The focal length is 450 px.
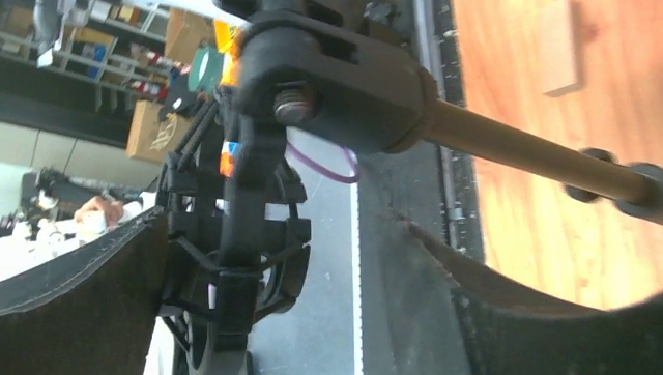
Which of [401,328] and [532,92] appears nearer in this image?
[401,328]

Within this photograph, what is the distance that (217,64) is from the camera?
8.964ft

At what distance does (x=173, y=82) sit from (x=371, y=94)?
3689 mm

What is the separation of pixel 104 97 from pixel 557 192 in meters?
4.406

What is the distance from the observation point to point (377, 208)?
50.1 centimetres

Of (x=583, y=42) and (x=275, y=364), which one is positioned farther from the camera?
(x=275, y=364)

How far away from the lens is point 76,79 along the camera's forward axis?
3935 millimetres

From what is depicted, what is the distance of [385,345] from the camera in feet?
1.499

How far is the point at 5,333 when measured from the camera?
0.061m

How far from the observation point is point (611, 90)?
13.11 inches

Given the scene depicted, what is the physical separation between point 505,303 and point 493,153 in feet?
0.243

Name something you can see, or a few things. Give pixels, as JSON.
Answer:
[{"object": "mount", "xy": [252, 219]}]

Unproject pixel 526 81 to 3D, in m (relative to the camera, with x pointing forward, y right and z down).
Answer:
(0.388, 0.164, -0.090)

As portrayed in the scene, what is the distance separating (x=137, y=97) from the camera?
13.398ft

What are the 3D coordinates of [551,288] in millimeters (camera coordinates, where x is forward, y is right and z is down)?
(344, 159, 73)

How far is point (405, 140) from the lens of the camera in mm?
118

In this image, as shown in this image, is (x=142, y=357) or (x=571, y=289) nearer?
(x=142, y=357)

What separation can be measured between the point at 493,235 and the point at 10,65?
4546 millimetres
